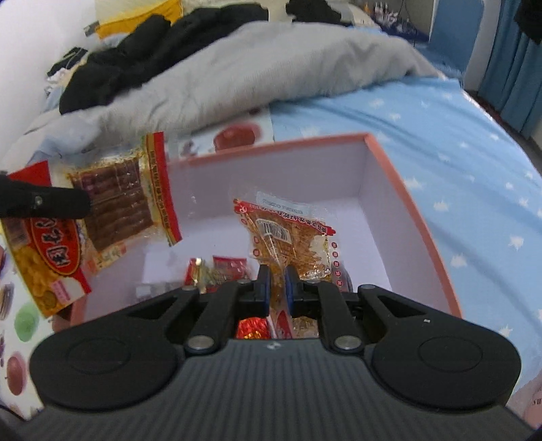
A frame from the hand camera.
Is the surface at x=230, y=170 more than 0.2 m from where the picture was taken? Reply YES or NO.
YES.
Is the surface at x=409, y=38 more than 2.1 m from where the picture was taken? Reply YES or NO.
NO.
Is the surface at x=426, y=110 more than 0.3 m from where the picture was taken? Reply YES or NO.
YES.
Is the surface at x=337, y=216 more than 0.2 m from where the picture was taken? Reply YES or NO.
YES.
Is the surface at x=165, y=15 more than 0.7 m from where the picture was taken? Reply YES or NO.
YES.
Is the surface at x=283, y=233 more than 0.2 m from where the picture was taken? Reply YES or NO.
NO.
